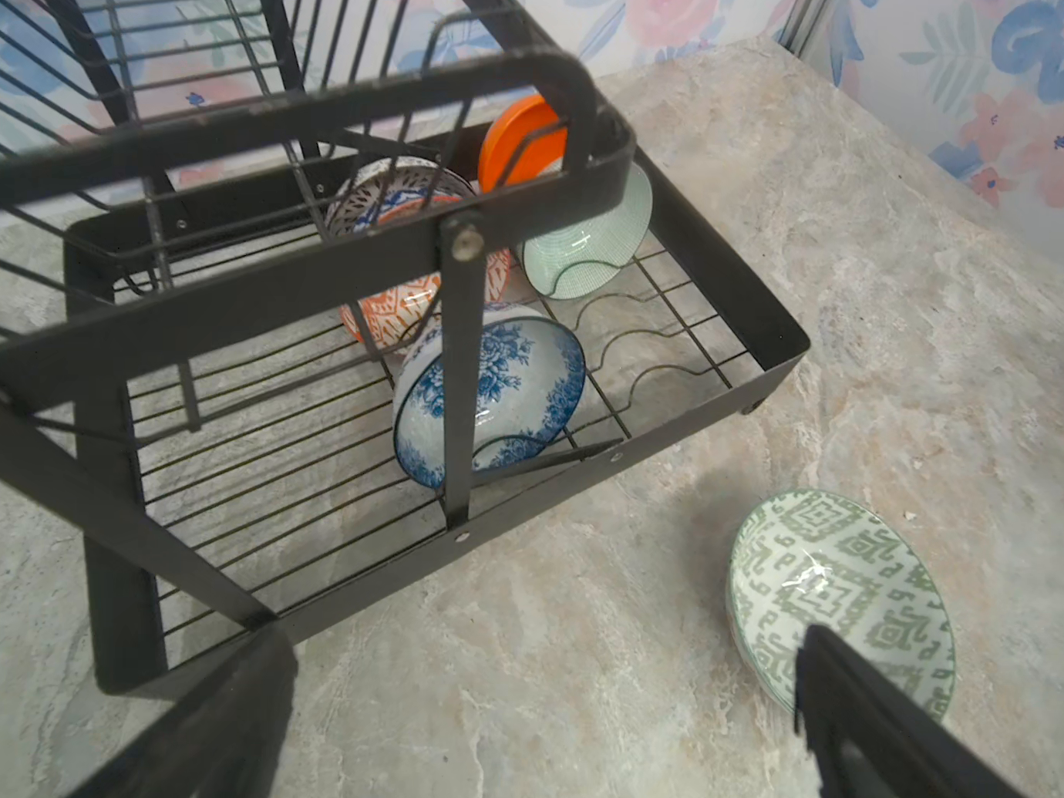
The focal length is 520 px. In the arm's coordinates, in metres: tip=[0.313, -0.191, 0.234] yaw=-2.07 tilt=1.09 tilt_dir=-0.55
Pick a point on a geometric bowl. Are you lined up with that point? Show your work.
Geometric bowl: at (836, 586)
Spot straight below the gripper: (503, 720)
Error right in the picture ≈ 0.201 m
Error up in the picture ≈ 0.062 m
Picture right, in the arm's axes = (cos(yaw), sin(yaw)) = (cos(-2.07), sin(-2.07)) = (-0.479, -0.878)
Picture up, in the arm's axes = (-sin(yaw), cos(yaw)) = (0.878, -0.479)
Move = error right × picture right + error up × picture up = 0.201 × (-0.479, -0.878) + 0.062 × (0.878, -0.479) = (-0.042, -0.206) m
Goal = tip + move = (0.313, -0.191) + (-0.042, -0.206) = (0.271, -0.397) m
Distance to move = √((-0.042)² + (-0.206)²) = 0.210 m
Lined up (within 0.02 m)? 0.210 ≥ 0.02, so no
